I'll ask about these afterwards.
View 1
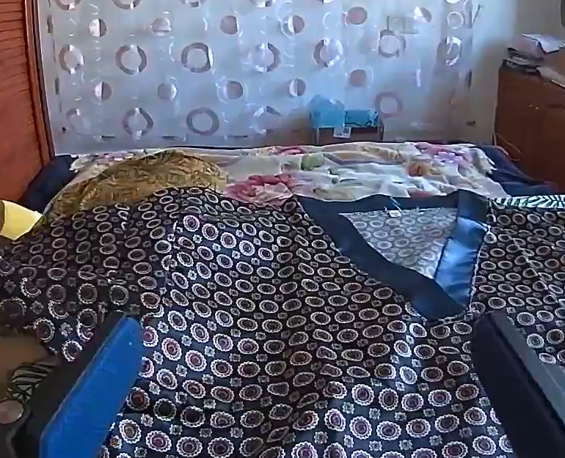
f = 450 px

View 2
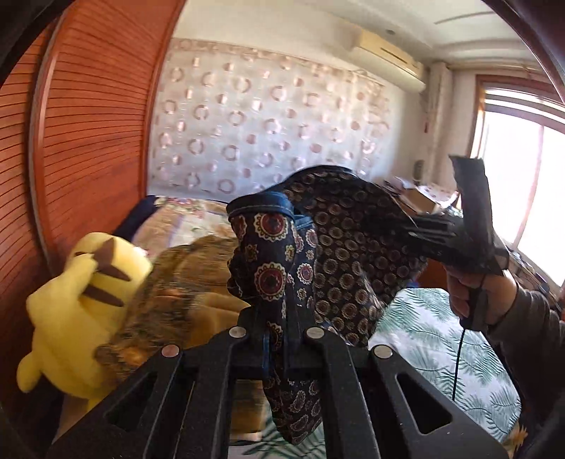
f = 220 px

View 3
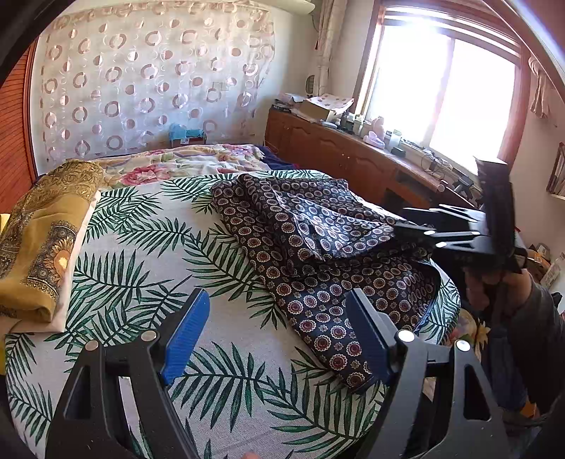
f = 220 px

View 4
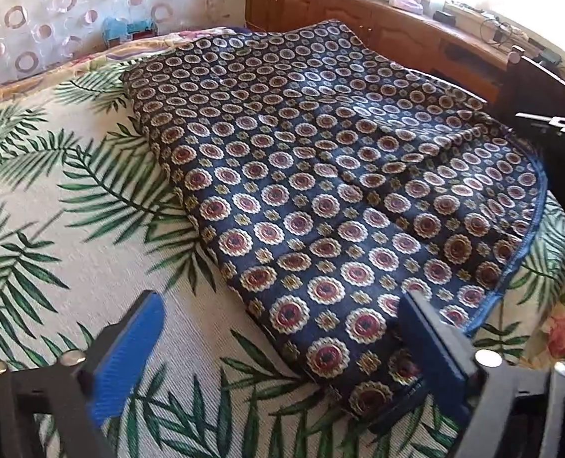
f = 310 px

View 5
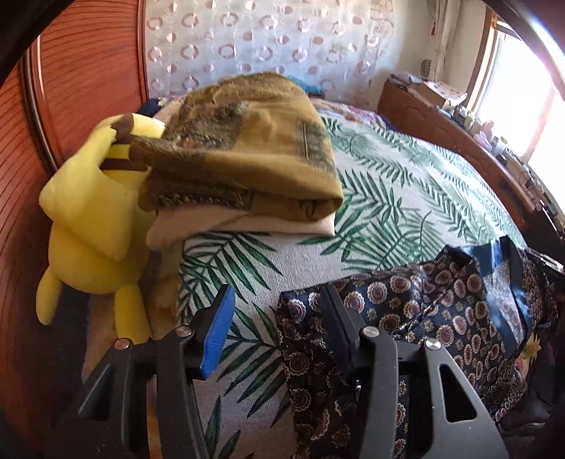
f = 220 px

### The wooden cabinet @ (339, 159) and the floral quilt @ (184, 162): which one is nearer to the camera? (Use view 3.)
the floral quilt

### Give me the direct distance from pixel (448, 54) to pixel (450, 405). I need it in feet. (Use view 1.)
approx. 7.0 feet

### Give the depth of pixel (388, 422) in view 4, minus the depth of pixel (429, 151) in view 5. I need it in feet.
-0.8 feet

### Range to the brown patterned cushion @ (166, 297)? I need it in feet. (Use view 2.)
approx. 0.8 feet

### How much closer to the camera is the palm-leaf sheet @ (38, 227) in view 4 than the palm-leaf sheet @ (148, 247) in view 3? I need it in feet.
0.3 feet

